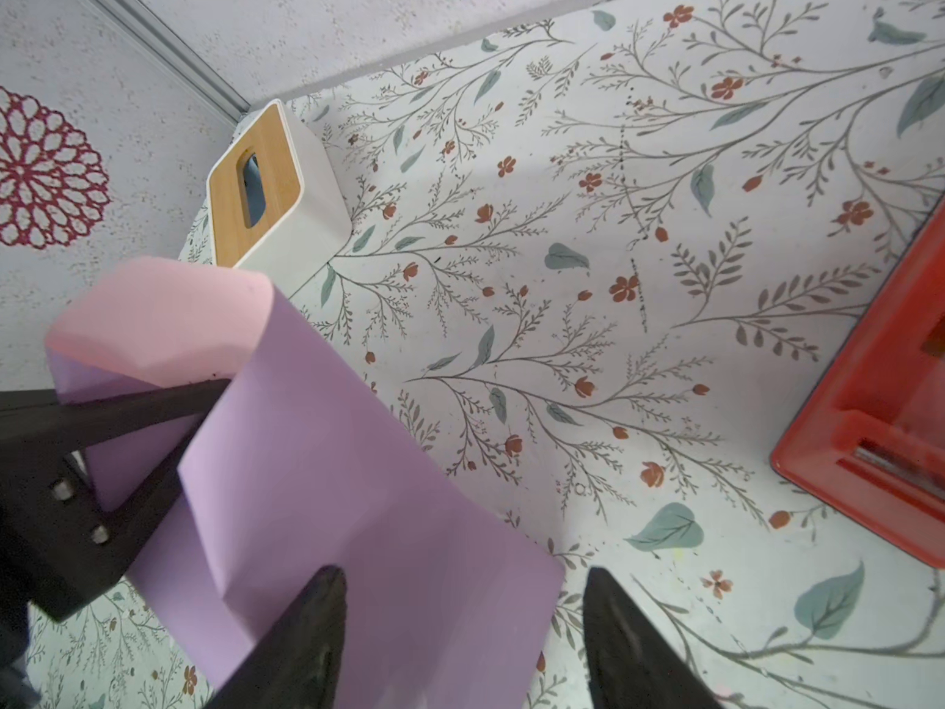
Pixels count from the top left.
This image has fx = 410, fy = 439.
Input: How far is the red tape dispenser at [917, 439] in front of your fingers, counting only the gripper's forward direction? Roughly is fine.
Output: Approximately 4 centimetres.
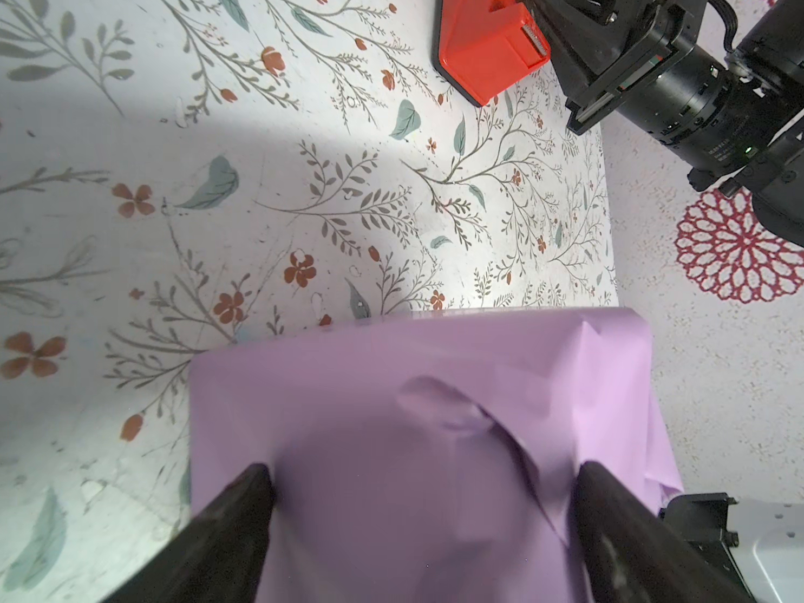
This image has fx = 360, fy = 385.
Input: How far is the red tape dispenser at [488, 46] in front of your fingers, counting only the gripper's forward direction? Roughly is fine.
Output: Approximately 22 centimetres.
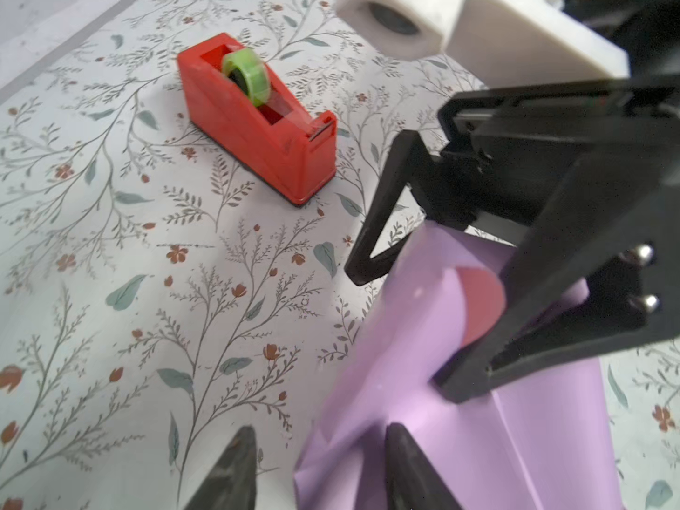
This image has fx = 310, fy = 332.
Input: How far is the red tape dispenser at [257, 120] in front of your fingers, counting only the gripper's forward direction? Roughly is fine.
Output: Approximately 22 centimetres.
